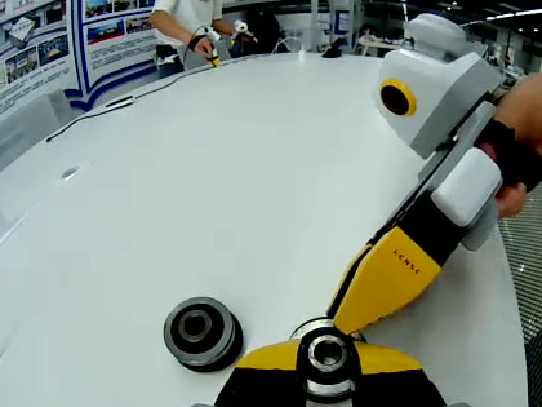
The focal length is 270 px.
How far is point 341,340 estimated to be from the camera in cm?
11.6

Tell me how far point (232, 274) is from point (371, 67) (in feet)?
3.31

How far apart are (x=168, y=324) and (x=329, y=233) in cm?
13.5

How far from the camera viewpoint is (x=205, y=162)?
0.33 metres

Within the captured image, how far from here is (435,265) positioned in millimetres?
99

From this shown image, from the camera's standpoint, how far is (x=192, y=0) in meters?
1.20

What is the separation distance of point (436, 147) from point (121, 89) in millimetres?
2549

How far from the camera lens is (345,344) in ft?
0.37

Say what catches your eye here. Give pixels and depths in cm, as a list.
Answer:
- small metal wheel [327,354]: 11.6 cm

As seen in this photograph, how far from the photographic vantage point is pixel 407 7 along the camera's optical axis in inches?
152.03

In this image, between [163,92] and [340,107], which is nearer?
[340,107]

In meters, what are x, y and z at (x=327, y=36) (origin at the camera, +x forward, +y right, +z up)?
(2.584, 0.528, 1.845)

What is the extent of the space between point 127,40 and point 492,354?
2.72m

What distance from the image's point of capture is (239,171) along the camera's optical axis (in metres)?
0.30

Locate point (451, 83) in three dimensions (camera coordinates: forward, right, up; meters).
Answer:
(0.107, 0.088, 0.064)

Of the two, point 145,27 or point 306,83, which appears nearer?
point 306,83

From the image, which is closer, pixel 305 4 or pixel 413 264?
pixel 413 264

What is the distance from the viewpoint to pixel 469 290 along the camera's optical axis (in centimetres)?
14.4
